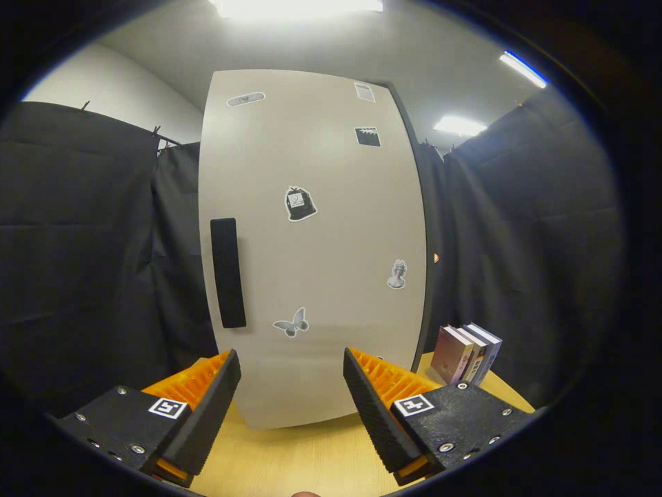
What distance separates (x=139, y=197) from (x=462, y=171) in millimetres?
1811

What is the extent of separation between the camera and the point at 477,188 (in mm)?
1031

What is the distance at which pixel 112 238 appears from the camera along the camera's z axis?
0.637 m

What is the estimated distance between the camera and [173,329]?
2.654 ft

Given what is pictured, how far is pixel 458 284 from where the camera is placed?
1.110 meters

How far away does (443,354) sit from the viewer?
21.75 inches

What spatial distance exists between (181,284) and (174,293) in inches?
2.58

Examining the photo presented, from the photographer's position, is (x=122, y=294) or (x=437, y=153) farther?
(x=437, y=153)

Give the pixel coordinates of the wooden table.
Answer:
(289, 456)

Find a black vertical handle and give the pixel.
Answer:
(227, 273)

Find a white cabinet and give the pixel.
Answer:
(316,241)

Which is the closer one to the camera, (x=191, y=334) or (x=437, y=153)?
(x=191, y=334)

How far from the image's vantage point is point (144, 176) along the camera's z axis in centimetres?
84.5

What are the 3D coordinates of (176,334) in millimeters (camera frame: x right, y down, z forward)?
(-711, 467, 809)

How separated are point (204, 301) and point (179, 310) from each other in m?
0.146

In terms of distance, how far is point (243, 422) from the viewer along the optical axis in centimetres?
39.6

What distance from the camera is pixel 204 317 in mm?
853

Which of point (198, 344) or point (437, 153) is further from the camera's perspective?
point (437, 153)

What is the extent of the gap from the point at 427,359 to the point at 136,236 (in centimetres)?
140.6

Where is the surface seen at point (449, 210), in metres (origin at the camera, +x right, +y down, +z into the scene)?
(0.736, -0.271, 1.246)
